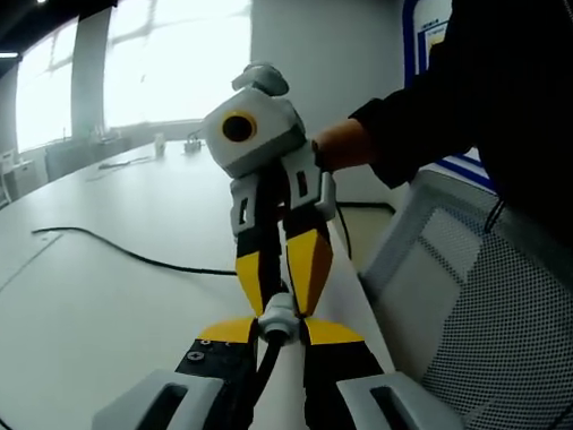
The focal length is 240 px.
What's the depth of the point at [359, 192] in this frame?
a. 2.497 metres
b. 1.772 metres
a
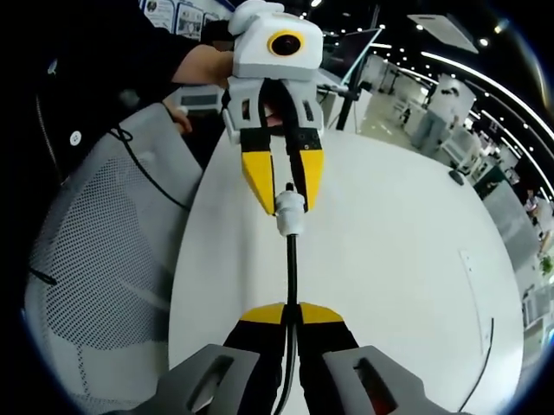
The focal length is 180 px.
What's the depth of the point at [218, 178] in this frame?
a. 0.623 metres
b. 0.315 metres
b
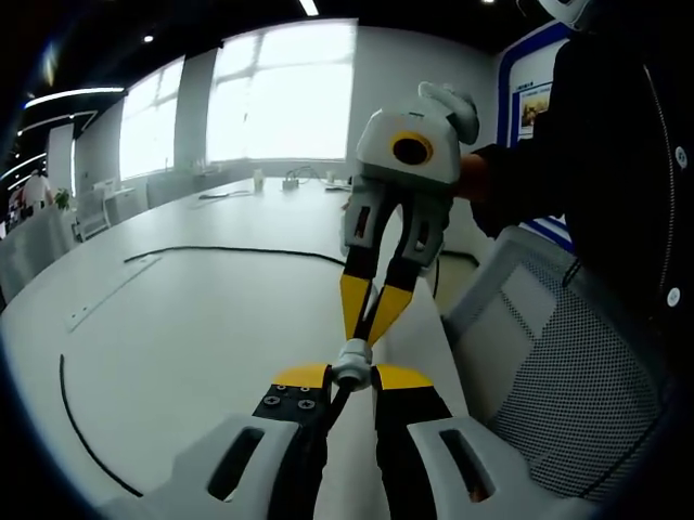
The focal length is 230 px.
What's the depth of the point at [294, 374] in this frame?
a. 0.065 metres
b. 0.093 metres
b
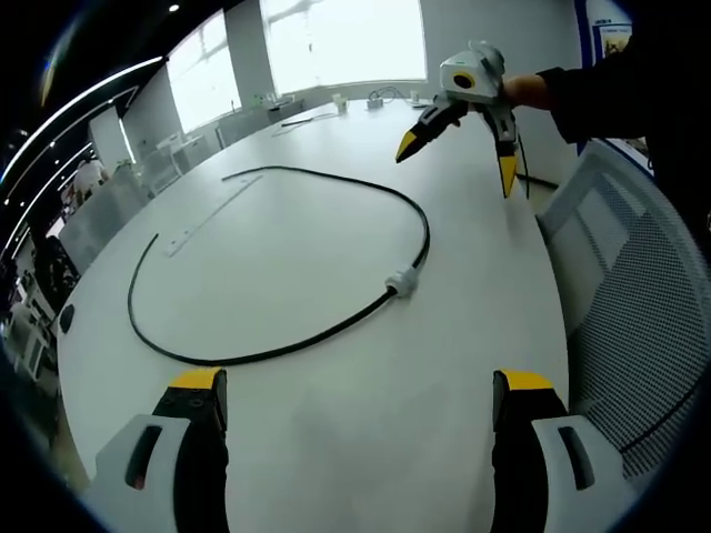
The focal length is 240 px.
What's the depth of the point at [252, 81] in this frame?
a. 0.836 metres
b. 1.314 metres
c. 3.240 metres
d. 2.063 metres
d
